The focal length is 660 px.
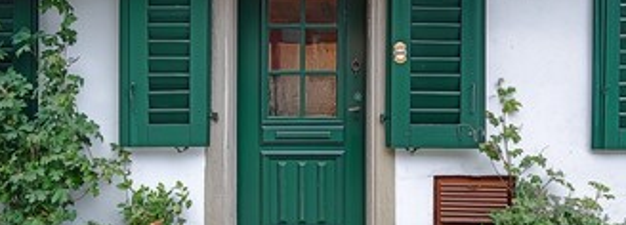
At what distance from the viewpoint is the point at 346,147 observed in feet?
15.5

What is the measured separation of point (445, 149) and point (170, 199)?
72.4 inches

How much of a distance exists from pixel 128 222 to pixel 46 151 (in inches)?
26.4

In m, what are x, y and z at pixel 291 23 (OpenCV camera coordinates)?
(-0.16, -0.63, 4.70)

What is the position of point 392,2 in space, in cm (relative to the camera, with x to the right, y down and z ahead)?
(52, -72, 432)

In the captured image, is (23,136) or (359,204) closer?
(23,136)

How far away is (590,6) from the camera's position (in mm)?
4432

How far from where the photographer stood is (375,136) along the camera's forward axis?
176 inches

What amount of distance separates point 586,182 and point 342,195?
166 cm

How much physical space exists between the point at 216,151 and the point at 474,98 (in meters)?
1.74

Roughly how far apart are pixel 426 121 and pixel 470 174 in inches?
19.4

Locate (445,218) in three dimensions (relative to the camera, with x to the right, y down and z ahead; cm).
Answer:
(89, 71, 446)

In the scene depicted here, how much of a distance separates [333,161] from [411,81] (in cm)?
84

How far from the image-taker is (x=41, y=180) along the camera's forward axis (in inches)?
157

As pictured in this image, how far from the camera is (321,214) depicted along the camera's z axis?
4.74m

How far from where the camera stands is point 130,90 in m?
4.30

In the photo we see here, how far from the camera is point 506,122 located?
14.5ft

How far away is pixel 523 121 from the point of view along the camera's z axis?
445cm

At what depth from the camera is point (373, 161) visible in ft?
14.8
